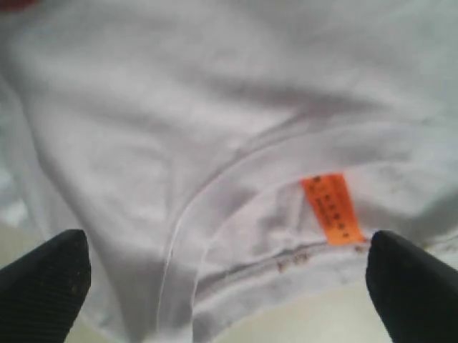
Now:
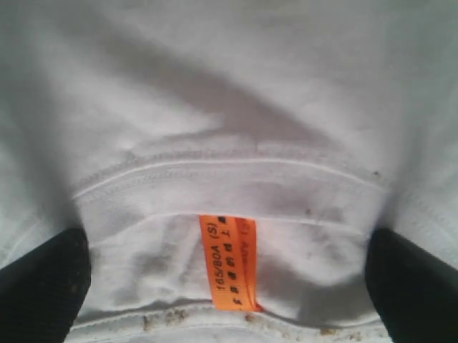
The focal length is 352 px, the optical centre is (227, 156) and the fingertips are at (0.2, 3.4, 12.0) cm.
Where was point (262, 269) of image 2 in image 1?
[358, 209]
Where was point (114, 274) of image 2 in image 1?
[247, 236]
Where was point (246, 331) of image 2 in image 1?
[358, 260]
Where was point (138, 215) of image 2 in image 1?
[255, 191]
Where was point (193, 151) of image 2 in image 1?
[283, 136]
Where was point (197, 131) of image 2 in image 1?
[282, 122]
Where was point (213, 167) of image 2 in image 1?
[300, 143]
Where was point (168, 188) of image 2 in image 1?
[272, 166]
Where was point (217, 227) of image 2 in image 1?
[315, 185]
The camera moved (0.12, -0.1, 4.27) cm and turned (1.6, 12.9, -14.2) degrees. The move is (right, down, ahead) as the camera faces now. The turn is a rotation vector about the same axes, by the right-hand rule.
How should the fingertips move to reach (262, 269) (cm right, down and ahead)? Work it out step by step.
In image 1: (358, 209)
Lens distortion: small
Without the rotation = (358, 209) rotated by (-1.6, -12.9, 14.2) degrees = (258, 236)
Shift in y = 236 - 269 = -33 px
Pixels from centre = 236 - 156 = 80 px
Depth = (focal length · move down - pixels from centre · move ahead) / shift = (352 · (-0.1) - 80 · 4.27) / (-33) = (-35.2 - 341.6) / (-33) = -376.8 / (-33) = 11.4 cm
Right of the camera = (x - centre x) · depth / focal length = (262 - 227) · 11.4 / 352 = 1.1 cm
Down from the camera = (y - centre y) · depth / focal length = (269 - 156) · 11.4 / 352 = 3.7 cm
From the fingertips = (right, down, depth) - fingertips = (1.1, 3.7, 11.4) - (0.2, 3.4, 12.0) = (0.9, 0.3, -0.6) cm
If I closed now, would that point be between the fingertips? yes
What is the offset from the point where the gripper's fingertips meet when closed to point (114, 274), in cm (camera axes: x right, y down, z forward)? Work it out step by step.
In image 1: (247, 236)
Lens distortion: small
Without the rotation = (247, 236) rotated by (-1.6, -12.9, 14.2) degrees = (146, 241)
Shift in y = 241 - 274 = -33 px
Pixels from centre = 241 - 156 = 85 px
Depth = (focal length · move down - pixels from centre · move ahead) / shift = (352 · (-0.1) - 85 · 4.27) / (-33) = (-35.2 - 362.95) / (-33) = -398.15 / (-33) = 12.1 cm
Right of the camera = (x - centre x) · depth / focal length = (114 - 227) · 12.1 / 352 = -3.9 cm
Down from the camera = (y - centre y) · depth / focal length = (274 - 156) · 12.1 / 352 = 4.1 cm
From the fingertips = (right, down, depth) - fingertips = (-3.9, 4.1, 12.1) - (0.2, 3.4, 12.0) = (-4.1, 0.7, 0.1) cm
If I closed now, would that point be between the fingertips? maybe
